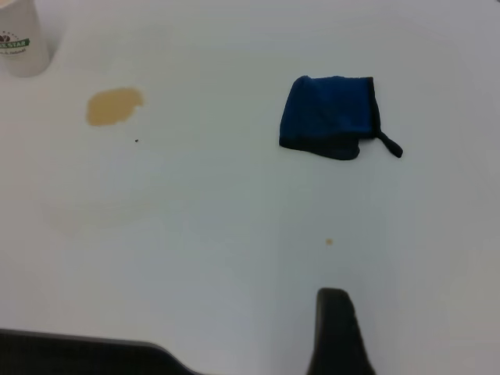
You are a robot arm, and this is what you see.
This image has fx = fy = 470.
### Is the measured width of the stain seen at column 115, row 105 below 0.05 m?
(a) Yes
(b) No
(b) No

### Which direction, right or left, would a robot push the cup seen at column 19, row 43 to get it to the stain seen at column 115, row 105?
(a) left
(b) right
(b) right

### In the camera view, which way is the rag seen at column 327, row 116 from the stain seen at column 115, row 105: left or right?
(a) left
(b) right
(b) right

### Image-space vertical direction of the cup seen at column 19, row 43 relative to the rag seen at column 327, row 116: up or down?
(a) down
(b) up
(b) up

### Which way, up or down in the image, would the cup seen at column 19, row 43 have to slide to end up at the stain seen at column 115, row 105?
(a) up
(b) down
(b) down

